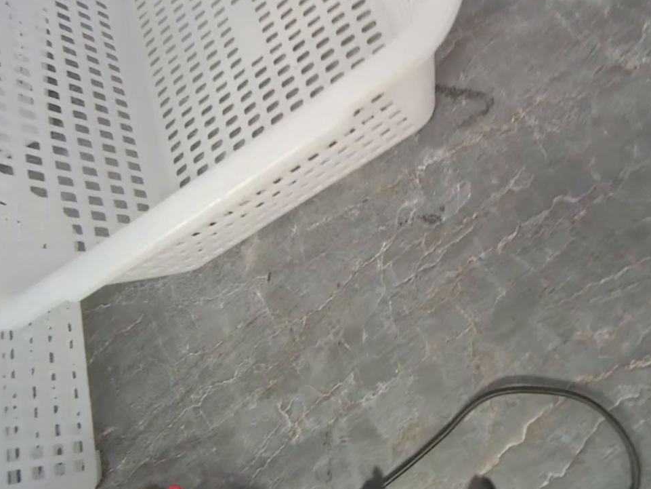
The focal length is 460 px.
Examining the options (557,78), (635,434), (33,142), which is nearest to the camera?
(635,434)

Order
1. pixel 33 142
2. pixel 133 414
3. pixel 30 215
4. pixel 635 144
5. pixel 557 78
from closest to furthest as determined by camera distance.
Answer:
pixel 635 144 → pixel 557 78 → pixel 30 215 → pixel 33 142 → pixel 133 414

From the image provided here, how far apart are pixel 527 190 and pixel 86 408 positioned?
302 mm

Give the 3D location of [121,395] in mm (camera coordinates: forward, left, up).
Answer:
(337, 128, -93)

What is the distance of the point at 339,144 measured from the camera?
8.60 inches

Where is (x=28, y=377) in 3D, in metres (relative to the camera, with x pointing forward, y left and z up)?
(0.302, 0.162, -0.070)

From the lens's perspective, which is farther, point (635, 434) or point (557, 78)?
point (557, 78)

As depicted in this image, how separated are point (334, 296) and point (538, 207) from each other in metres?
0.124

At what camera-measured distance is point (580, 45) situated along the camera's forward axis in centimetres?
22.4

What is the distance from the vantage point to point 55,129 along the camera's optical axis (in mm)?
317

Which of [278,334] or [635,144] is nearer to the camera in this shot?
[635,144]

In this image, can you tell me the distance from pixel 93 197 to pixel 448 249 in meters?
0.216

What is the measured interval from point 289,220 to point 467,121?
0.404 ft

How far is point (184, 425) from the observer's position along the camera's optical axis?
0.307m

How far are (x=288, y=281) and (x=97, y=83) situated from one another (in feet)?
0.643

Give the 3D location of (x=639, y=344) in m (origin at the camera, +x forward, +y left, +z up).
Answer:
(0.185, -0.145, -0.044)

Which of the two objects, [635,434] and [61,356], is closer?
[635,434]

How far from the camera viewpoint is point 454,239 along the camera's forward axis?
0.788 feet

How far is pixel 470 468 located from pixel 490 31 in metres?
0.225

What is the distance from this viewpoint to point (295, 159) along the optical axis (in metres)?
0.177

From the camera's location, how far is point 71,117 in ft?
1.080

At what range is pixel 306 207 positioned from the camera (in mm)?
294

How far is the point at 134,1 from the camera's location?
0.412m
